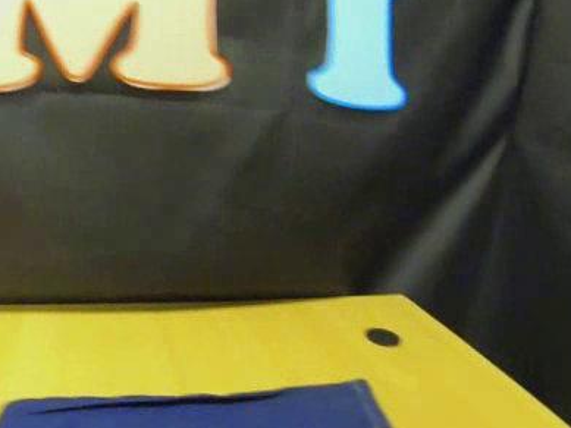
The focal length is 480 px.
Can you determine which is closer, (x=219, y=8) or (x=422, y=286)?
(x=219, y=8)

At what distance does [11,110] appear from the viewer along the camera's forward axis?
439 mm

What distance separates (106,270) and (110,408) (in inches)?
8.70

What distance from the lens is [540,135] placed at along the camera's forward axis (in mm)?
725

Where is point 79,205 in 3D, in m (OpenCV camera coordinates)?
(-0.235, -0.017, 0.506)

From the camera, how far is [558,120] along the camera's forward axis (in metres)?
0.69

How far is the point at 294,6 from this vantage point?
0.53 m

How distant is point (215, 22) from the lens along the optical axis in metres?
0.50

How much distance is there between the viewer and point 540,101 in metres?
0.72

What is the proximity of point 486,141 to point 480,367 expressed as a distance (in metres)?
0.41

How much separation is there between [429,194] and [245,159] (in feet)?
1.03

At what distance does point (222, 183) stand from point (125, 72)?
0.628ft

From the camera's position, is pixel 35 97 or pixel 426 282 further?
pixel 426 282

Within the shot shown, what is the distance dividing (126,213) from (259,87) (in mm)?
233

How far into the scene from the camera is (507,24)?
2.253ft

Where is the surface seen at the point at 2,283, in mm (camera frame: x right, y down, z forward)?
(-346, 87, 495)

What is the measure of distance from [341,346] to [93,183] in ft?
1.26

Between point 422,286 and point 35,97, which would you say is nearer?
point 35,97

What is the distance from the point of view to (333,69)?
0.58 m

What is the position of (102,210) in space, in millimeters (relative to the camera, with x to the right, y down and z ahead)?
(-212, -10, 518)

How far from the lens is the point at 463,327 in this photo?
825 mm
